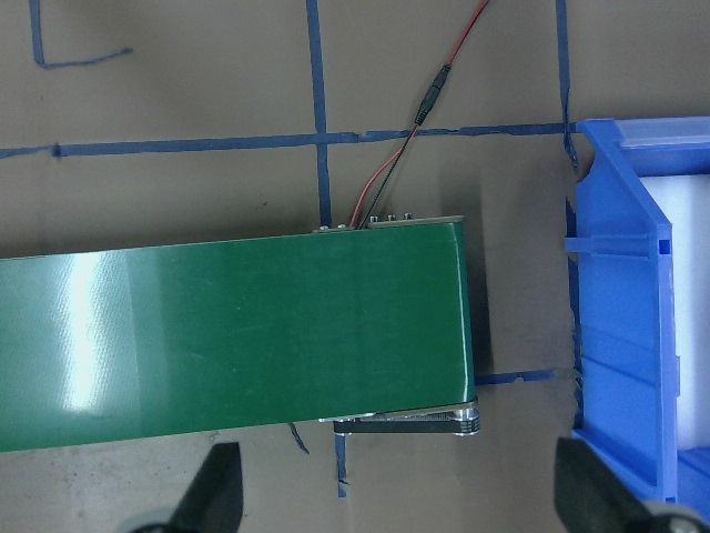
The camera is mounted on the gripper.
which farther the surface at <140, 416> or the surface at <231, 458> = the surface at <140, 416>
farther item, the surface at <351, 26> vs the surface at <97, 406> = the surface at <351, 26>
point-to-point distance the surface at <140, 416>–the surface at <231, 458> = 30.9 centimeters
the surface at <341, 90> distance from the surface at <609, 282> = 29.2 centimeters
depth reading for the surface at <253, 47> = 46.7 centimeters
